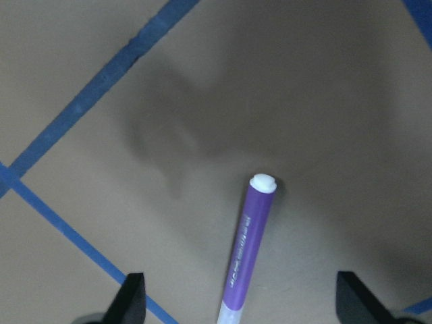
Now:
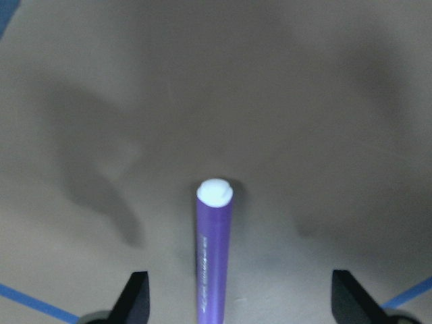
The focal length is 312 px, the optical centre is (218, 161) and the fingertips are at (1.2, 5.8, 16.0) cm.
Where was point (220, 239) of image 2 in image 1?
[259, 221]
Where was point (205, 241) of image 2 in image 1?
[248, 220]
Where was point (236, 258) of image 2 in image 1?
[266, 247]
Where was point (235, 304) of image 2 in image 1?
[257, 290]
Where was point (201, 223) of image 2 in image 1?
[248, 205]
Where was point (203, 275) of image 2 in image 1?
[239, 251]
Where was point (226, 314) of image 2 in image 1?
[248, 294]
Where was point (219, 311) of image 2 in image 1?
[243, 287]
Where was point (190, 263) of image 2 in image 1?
[228, 242]
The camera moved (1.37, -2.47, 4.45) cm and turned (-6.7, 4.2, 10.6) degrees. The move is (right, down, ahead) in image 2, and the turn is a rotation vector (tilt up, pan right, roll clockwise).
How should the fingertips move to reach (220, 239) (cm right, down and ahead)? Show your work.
In image 1: (259, 221)
Lens distortion: small
Corrected for the turn = (259, 221) rotated by (6.7, -4.2, -10.6) degrees = (242, 177)
Shift in y = 177 - 239 = -62 px
Pixels from centre = 177 - 161 = 16 px
Depth = (focal length * move down - pixels from centre * move ahead) / shift = (312 * (-2.47) - 16 * 4.45) / (-62) = (-770.64 - 71.2) / (-62) = -841.84 / (-62) = 13.6 cm
Right of the camera = (x - centre x) * depth / focal length = (220 - 218) * 13.6 / 312 = 0.1 cm
Down from the camera = (y - centre y) * depth / focal length = (239 - 161) * 13.6 / 312 = 3.4 cm
From the fingertips = (right, down, depth) - fingertips = (0.1, 3.4, 13.6) - (1.2, 5.8, 16.0) = (-1.1, -2.4, -2.4) cm
Between the fingers? no
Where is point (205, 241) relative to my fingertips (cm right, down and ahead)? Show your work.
In image 1: (248, 220)
Lens distortion: small
Corrected for the turn = (248, 220) rotated by (6.7, -4.2, -10.6) degrees = (232, 179)
Shift in y = 179 - 241 = -62 px
Pixels from centre = 179 - 161 = 18 px
Depth = (focal length * move down - pixels from centre * move ahead) / shift = (312 * (-2.47) - 18 * 4.45) / (-62) = (-770.64 - 80.1) / (-62) = -850.74 / (-62) = 13.7 cm
Right of the camera = (x - centre x) * depth / focal length = (205 - 218) * 13.7 / 312 = -0.6 cm
Down from the camera = (y - centre y) * depth / focal length = (241 - 161) * 13.7 / 312 = 3.5 cm
From the fingertips = (right, down, depth) - fingertips = (-0.6, 3.5, 13.7) - (1.2, 5.8, 16.0) = (-1.8, -2.3, -2.3) cm
Between the fingers? no
